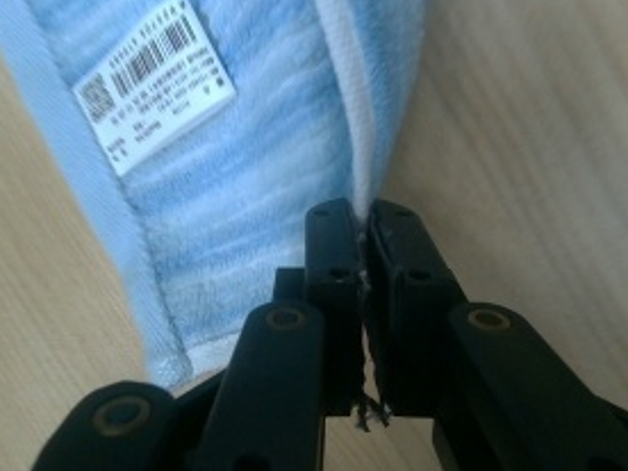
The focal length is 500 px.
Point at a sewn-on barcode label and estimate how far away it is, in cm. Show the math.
Location: (155, 80)
Edge pixels: (121, 41), (184, 133)
Span in the image = sqrt((184 - 121)^2 + (133 - 41)^2) = 112 px
True span ≈ 3.0 cm
Depth = focal length * true span / span in the image = 500 * 3.0 / 112 = 13.4 cm
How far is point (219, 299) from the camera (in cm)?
12.6
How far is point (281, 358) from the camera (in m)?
0.064
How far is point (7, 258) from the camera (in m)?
0.139
